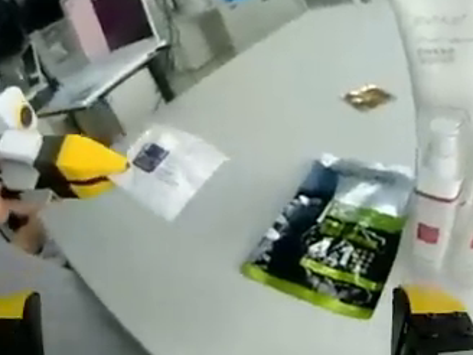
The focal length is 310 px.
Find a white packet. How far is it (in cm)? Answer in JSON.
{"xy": [170, 171], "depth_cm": 20.1}
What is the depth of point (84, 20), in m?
0.745
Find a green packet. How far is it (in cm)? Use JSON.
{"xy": [330, 235], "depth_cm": 23.3}
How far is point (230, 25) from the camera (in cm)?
278.7
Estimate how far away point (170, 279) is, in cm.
26.8
